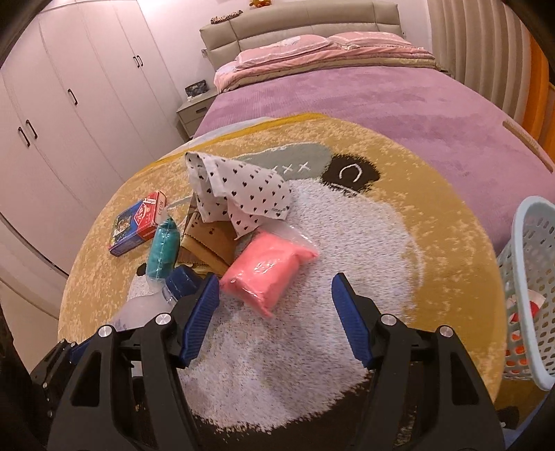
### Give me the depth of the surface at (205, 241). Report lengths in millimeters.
139 mm.

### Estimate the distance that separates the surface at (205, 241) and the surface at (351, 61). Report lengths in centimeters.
154.0 cm.

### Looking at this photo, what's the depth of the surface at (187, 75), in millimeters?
1702 mm.

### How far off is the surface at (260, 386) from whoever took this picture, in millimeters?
110 mm.

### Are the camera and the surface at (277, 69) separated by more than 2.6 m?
No.

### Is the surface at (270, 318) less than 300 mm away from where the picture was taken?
Yes.

